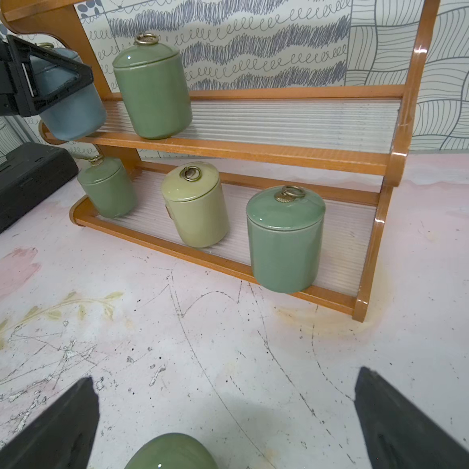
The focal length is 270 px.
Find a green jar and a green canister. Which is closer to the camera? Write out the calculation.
Green jar: at (104, 179), depth ~ 42.9 cm
Green canister: at (192, 191), depth ~ 33.1 cm
Depths: 33.1 < 42.9
Answer: green canister
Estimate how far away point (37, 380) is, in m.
0.32
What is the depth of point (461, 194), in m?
0.38
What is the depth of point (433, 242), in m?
0.34
